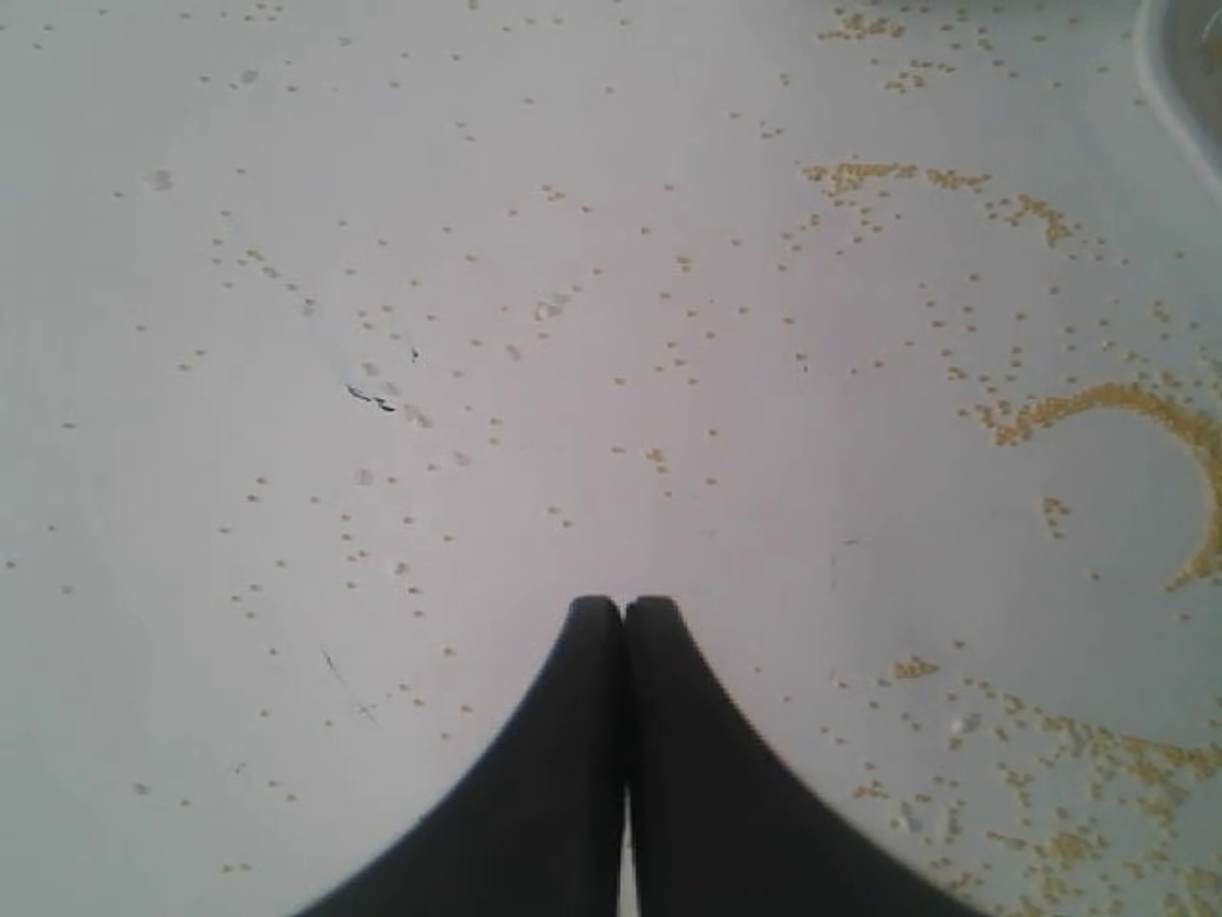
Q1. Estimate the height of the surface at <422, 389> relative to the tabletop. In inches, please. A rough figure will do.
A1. 0 inches

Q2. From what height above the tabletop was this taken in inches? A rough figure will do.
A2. 10 inches

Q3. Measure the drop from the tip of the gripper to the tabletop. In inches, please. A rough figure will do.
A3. 5 inches

